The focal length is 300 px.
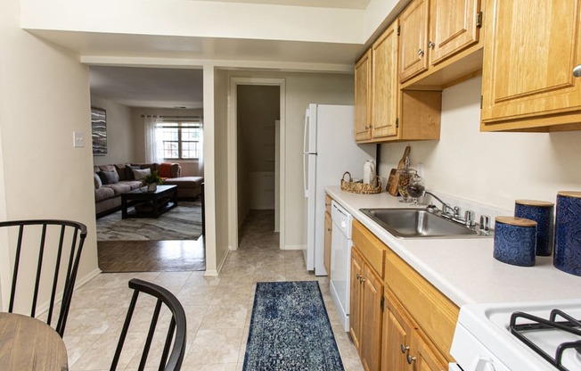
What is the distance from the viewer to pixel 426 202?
205 cm

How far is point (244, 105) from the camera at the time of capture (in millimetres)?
4949

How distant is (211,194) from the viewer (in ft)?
9.74

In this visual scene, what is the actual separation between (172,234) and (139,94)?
3.65 m

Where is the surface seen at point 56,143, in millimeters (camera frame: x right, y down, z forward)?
(-1927, -349, 2492)

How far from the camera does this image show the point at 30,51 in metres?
2.21

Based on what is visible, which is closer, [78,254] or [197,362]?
[78,254]

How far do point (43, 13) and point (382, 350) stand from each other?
118 inches

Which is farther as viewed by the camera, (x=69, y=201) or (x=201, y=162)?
(x=201, y=162)

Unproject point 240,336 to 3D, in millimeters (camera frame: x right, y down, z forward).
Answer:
(-339, 1018, 2039)

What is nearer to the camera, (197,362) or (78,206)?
(197,362)

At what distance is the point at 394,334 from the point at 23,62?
9.49 feet

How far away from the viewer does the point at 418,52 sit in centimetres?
162

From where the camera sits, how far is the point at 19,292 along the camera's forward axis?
213cm

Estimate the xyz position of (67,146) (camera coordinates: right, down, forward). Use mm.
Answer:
(-1938, -337, 2627)

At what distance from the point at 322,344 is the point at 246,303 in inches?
30.6

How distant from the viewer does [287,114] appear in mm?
3705

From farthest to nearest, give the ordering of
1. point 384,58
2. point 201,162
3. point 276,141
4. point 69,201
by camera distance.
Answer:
point 201,162 > point 276,141 > point 69,201 > point 384,58

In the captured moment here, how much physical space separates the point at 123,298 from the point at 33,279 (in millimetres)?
637

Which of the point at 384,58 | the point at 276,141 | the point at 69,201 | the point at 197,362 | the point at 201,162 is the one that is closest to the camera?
the point at 197,362

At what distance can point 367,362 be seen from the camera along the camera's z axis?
1.52m

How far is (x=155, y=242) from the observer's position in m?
4.11

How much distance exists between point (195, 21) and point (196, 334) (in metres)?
2.25
